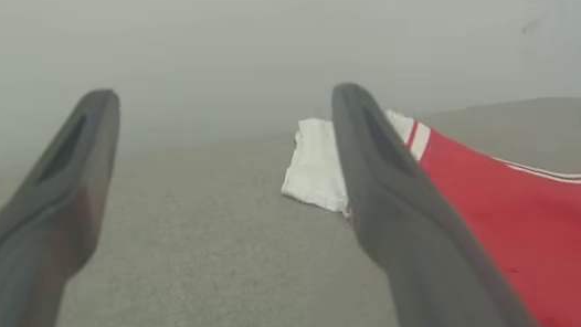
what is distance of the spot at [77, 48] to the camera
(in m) 0.538
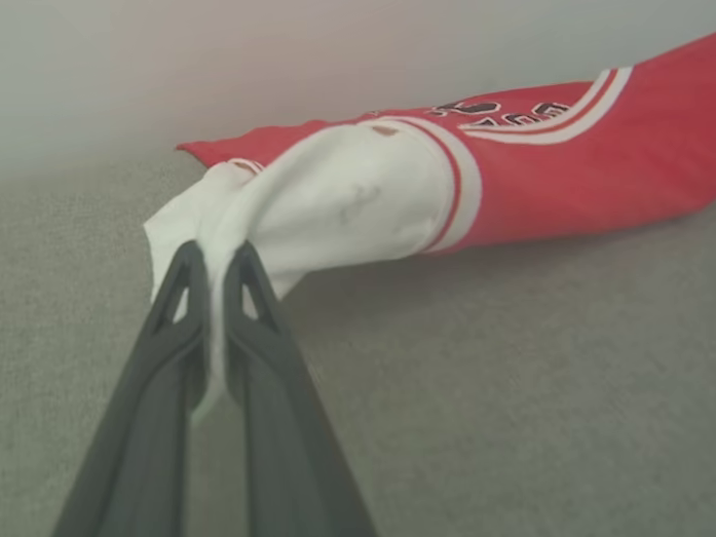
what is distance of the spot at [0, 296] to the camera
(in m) 0.183
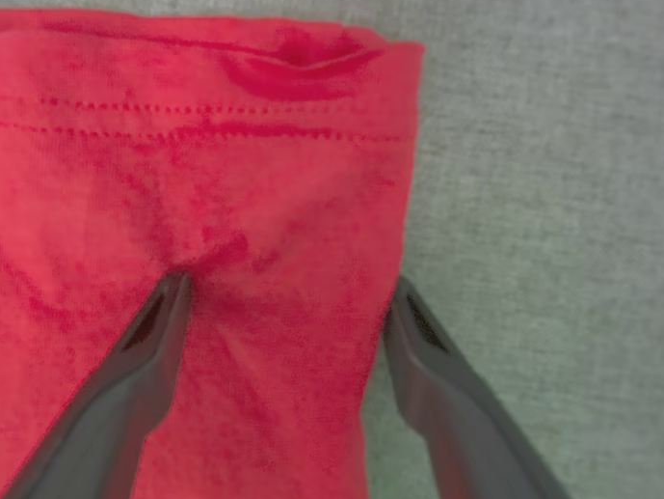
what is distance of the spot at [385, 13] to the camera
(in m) 0.114
